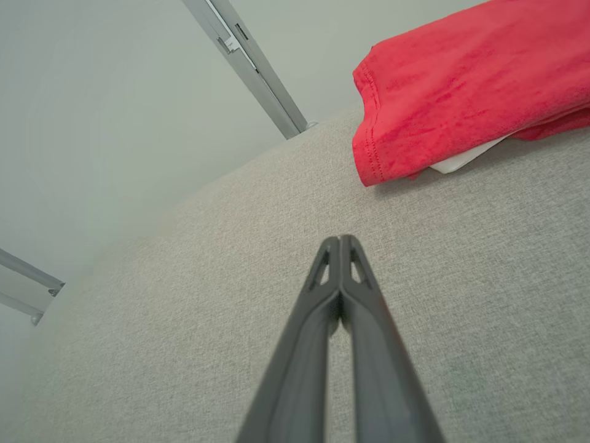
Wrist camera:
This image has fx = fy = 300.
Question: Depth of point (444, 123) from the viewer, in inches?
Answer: approximately 7.8 in

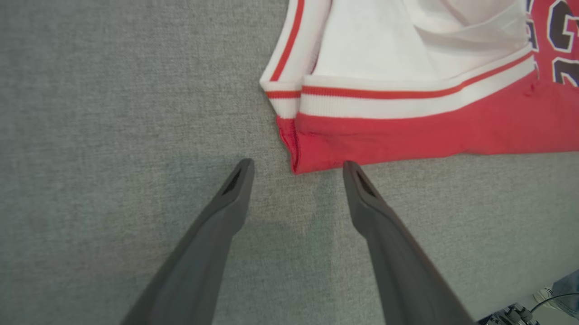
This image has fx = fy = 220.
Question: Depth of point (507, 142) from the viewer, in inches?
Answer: approximately 5.3 in

